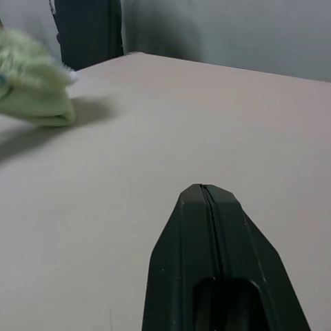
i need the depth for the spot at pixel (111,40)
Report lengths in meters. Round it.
It's roughly 0.84 meters from the lens.
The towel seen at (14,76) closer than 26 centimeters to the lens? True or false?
false
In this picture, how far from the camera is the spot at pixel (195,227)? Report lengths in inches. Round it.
Around 3 inches.
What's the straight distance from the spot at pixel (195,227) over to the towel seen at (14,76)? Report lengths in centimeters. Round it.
~35 centimeters
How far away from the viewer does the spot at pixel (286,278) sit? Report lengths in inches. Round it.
Looks like 2 inches.
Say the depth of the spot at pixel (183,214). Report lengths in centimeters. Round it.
7 centimeters, roughly.
